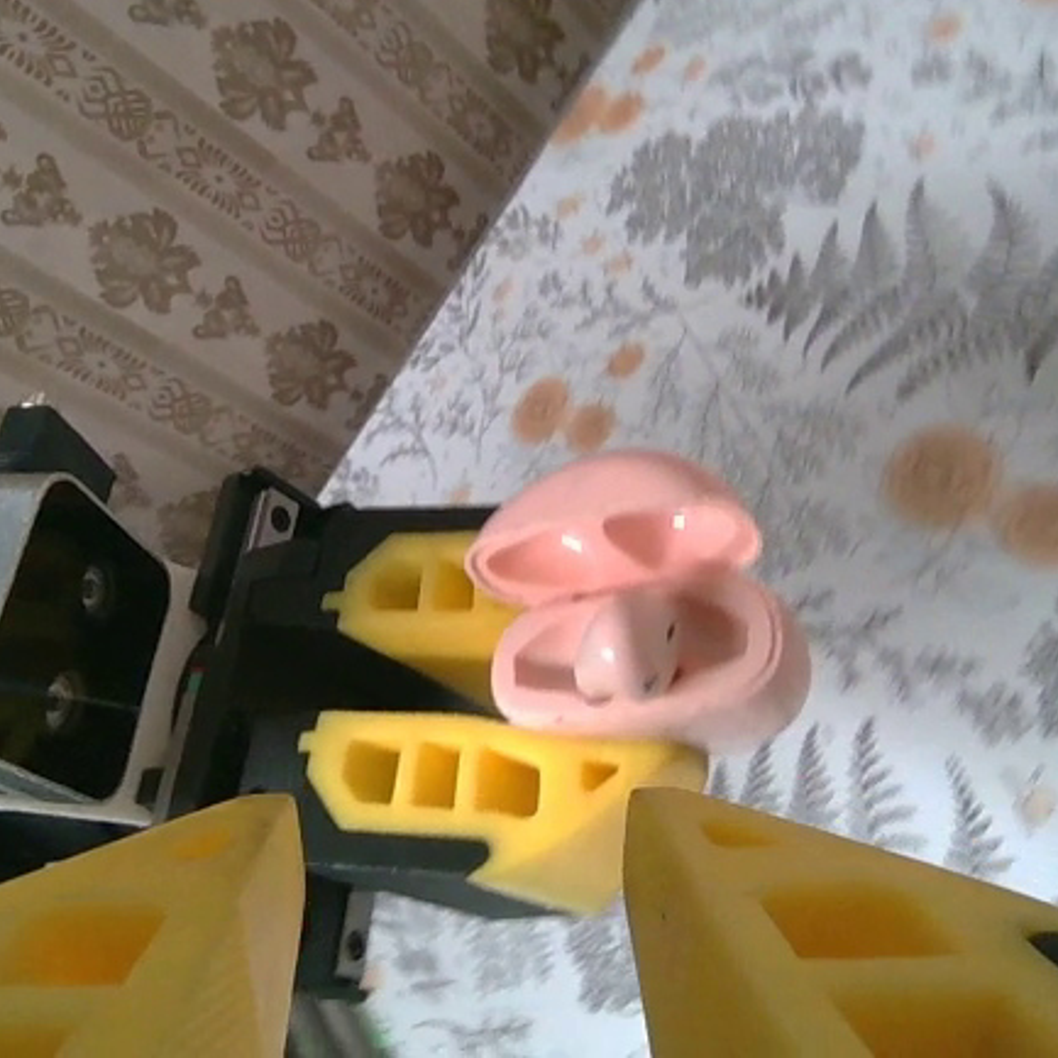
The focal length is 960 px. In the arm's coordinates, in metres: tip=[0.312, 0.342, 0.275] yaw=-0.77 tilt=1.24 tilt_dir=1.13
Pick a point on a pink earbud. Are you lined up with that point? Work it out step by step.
Pink earbud: pixel (626, 656)
Going straight down, the gripper lands: right of the picture
Error right in the picture ≈ -0.003 m
Error up in the picture ≈ 0.036 m
Picture right, in the arm's axes = (cos(yaw), sin(yaw)) = (cos(-0.77), sin(-0.77)) = (0.718, -0.696)
Picture up, in the arm's axes = (-sin(yaw), cos(yaw)) = (0.696, 0.718)
Move = error right × picture right + error up × picture up = -0.003 × (0.718, -0.696) + 0.036 × (0.696, 0.718) = (0.023, 0.028) m
Goal = tip + move = (0.312, 0.342) + (0.023, 0.028) = (0.335, 0.370) m
Length of the move = √(0.023² + 0.028²) = 0.036 m
Lined up (within 0.02 m)? 0.036 ≥ 0.02, so no
